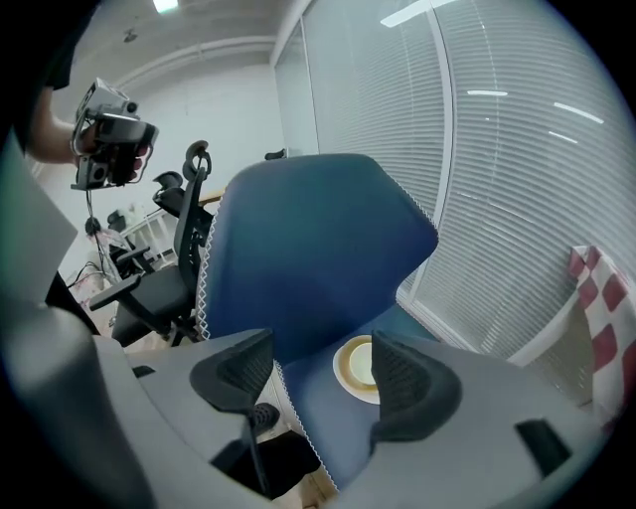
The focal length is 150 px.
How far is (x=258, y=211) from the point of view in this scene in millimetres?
194

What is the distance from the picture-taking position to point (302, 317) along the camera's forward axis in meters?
0.26

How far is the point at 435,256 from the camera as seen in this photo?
0.65 meters

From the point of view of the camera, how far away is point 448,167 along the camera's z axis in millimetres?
439

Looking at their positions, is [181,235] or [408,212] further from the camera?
[181,235]

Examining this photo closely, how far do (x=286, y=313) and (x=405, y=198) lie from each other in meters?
0.33

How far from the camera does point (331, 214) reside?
0.770ft

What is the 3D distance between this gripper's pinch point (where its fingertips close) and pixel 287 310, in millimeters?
140

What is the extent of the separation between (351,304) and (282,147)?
2631mm

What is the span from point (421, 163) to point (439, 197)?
0.572 ft

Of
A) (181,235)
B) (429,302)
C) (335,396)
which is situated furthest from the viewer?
(429,302)

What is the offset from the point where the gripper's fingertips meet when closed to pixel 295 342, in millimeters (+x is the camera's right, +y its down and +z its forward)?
(-42, 122, 176)

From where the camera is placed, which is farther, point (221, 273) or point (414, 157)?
point (414, 157)

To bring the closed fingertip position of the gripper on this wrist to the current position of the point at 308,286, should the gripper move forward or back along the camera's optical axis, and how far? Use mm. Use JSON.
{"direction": "forward", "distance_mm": 135}

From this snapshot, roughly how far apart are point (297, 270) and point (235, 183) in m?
0.16

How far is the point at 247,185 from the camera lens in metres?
0.19

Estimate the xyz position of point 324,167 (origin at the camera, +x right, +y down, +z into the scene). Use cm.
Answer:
(0.8, -14.7, 22.9)

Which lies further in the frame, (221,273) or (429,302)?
(429,302)

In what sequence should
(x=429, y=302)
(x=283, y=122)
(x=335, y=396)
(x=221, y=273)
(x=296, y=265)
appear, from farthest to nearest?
(x=283, y=122), (x=429, y=302), (x=335, y=396), (x=296, y=265), (x=221, y=273)

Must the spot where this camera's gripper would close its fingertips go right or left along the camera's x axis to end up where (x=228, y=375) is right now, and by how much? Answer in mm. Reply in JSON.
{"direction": "left", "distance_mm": 32}

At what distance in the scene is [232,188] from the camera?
0.604 feet

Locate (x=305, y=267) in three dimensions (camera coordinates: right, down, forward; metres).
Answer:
(-0.022, 0.017, 0.230)

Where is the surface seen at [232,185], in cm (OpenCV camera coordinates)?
(-12.3, -10.0, 18.5)

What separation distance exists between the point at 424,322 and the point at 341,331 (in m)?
0.81

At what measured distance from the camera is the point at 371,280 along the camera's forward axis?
310 millimetres

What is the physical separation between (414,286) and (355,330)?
66.3 cm

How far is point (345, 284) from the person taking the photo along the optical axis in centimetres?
27.9
